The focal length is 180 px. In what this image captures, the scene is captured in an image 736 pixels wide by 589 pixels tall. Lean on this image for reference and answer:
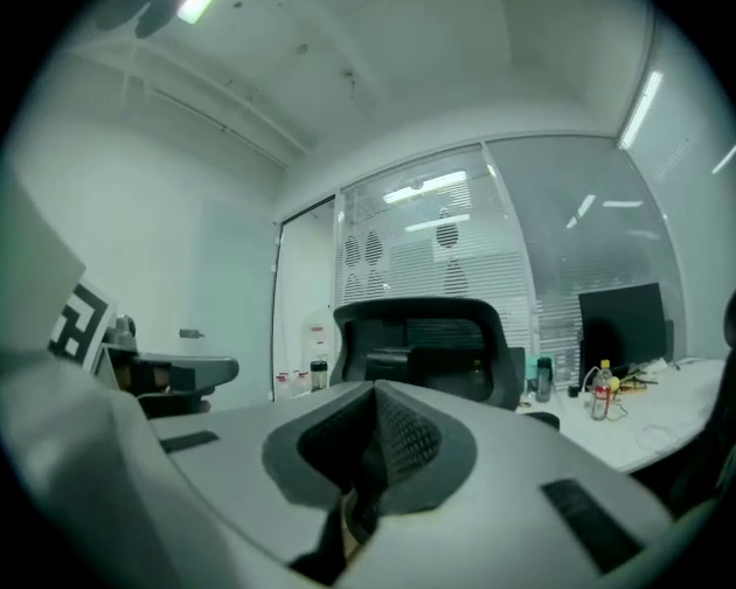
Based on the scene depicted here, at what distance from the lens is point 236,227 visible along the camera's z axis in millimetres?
1596

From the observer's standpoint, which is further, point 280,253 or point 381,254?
point 280,253

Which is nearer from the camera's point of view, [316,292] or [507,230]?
[507,230]

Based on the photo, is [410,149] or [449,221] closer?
[449,221]

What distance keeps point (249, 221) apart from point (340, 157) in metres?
1.245

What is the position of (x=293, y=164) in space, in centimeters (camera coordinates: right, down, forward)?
(-111.0, -193.2, 216.7)

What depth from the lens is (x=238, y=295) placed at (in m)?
1.576

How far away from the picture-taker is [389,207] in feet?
4.203

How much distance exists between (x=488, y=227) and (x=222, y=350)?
236.3cm

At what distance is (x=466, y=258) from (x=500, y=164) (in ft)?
2.445

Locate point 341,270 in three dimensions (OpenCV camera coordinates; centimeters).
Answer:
(-21.8, -19.8, 144.4)

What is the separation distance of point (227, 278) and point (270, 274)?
47.1 cm

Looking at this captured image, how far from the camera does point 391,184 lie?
1.294 metres

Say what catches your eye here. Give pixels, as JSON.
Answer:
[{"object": "chair", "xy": [425, 338]}]

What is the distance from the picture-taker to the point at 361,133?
156.0 cm

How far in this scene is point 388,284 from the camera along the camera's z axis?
47.61 inches

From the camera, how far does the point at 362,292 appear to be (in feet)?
4.304

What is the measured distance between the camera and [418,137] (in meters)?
1.201
